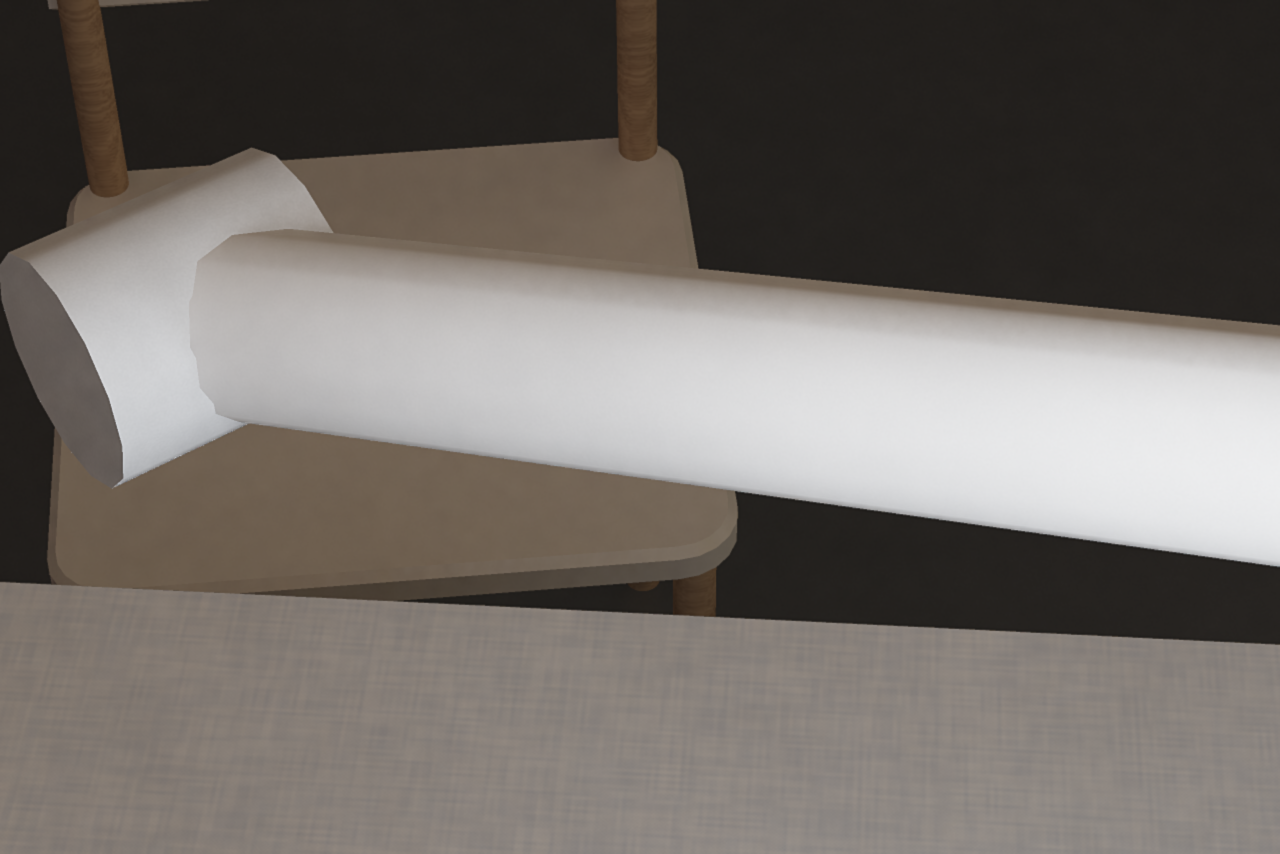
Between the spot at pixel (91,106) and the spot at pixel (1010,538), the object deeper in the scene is the spot at pixel (1010,538).
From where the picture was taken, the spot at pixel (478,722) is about 1.40 meters away.
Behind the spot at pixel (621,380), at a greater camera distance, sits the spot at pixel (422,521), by 1.19 meters.
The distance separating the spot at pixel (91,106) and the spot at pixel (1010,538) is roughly 0.88 meters.
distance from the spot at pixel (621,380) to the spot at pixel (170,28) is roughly 2.39 meters
